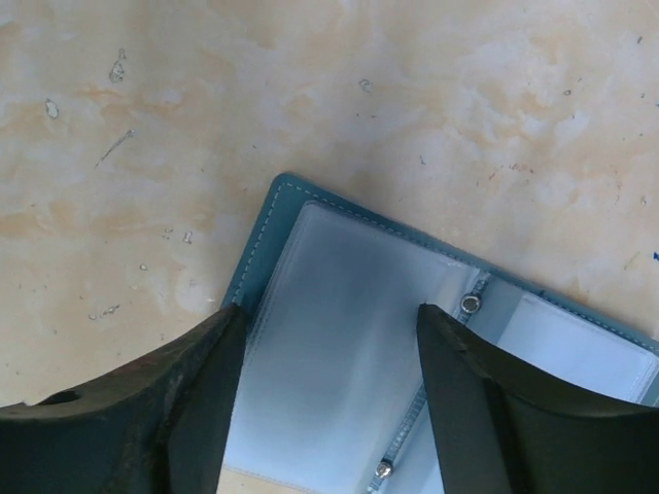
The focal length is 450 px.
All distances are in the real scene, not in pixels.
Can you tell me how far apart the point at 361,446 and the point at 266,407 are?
3.9cm

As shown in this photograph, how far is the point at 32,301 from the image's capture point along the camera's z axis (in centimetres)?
15.7

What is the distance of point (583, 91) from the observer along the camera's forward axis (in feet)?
0.481

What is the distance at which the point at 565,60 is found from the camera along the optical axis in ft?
0.474

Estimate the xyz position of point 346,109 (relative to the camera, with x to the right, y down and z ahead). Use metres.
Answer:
(0.006, -0.045, 0.146)

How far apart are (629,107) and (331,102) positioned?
102 mm

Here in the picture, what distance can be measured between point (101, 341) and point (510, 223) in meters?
0.151

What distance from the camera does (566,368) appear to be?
16.2 centimetres

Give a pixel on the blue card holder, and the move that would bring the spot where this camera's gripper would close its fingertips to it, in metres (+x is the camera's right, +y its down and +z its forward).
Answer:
(340,273), offset (0.002, -0.012, 0.007)

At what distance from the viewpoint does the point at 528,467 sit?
63 millimetres

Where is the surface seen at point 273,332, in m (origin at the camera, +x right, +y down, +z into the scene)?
(-0.020, 0.031, 0.159)

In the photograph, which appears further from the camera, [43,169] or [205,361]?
[43,169]

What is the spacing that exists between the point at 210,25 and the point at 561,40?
11.4 cm

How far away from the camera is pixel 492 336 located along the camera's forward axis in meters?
0.159

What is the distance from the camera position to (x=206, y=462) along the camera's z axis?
105 mm

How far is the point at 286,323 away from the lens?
0.159 m

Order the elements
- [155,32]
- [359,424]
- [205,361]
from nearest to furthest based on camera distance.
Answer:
[205,361]
[155,32]
[359,424]

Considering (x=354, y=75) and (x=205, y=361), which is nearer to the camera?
(x=205, y=361)
